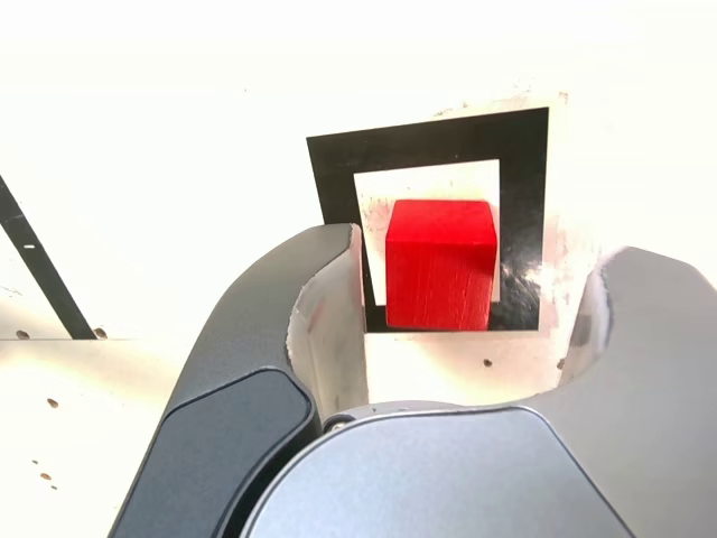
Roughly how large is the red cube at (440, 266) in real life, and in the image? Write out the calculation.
Actual span ~ 5.4 cm
Edge pixels: (439, 328), (442, 201)
Apparent span = sqrt((442 - 439)**2 + (328 - 201)**2) = 127 px
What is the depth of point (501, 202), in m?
0.19
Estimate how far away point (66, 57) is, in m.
0.19
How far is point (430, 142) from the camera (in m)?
0.18
